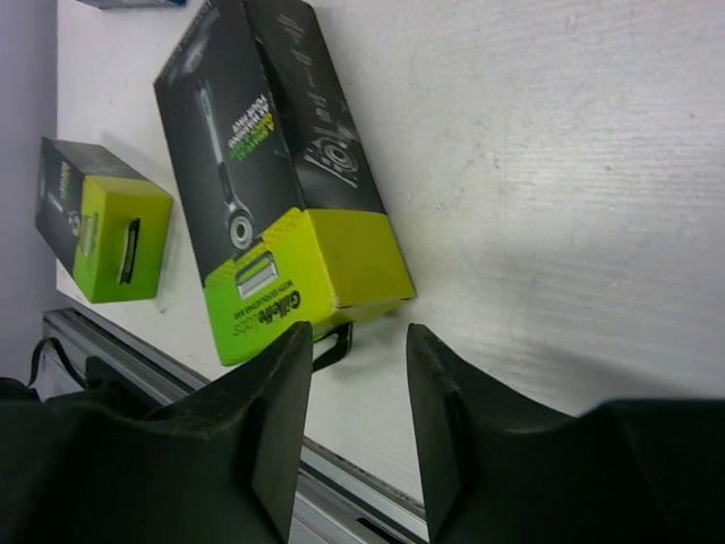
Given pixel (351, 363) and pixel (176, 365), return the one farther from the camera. Pixel (176, 365)
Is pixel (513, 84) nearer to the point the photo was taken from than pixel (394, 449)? Yes
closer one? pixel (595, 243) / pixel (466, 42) Pixel (595, 243)
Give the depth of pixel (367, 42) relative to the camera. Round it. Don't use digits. Twenty-three centimetres
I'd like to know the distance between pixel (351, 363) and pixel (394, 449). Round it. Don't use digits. Five centimetres
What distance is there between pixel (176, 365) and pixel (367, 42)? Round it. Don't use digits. Thirty-one centimetres
